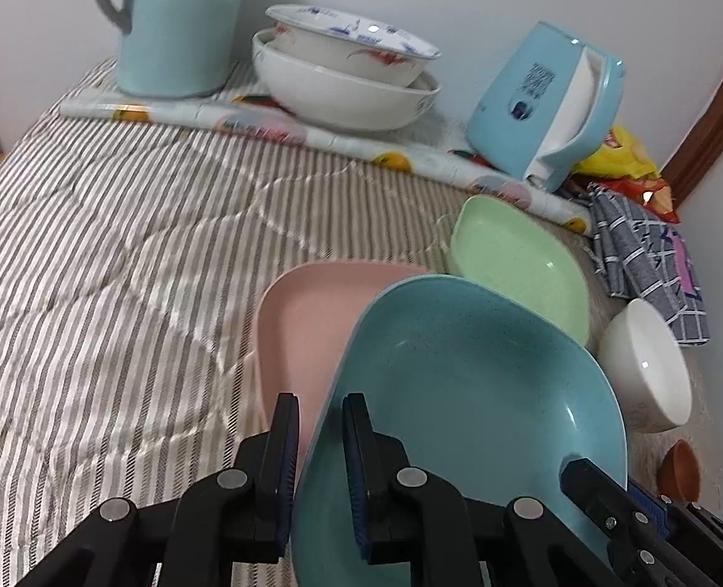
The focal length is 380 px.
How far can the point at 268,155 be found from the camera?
308 millimetres

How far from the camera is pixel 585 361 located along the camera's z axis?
0.509ft

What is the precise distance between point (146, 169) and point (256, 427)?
0.216 metres

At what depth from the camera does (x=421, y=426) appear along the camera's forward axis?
142 mm

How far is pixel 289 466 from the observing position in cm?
8.4

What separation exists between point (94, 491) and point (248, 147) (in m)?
0.285

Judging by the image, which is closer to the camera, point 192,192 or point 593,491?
point 593,491

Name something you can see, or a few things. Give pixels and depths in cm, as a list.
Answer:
- blue plate (474, 405): 15.2 cm
- pink plate (300, 318): 21.8 cm
- striped bedcover (77, 312): 17.7 cm

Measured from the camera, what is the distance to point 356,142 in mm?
328

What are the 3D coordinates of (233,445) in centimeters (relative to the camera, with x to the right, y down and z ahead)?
(-6.2, 7.6, 17.1)

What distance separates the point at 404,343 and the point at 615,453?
112 mm

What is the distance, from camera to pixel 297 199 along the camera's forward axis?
287 millimetres

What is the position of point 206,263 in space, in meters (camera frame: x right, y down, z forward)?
(-0.098, -0.020, 0.227)

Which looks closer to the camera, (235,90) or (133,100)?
(133,100)

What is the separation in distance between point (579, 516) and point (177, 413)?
19.7cm

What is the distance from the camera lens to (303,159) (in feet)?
1.047

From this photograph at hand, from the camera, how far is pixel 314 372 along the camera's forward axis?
0.681ft

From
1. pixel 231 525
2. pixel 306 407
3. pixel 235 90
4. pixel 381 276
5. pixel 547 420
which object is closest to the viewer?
pixel 231 525
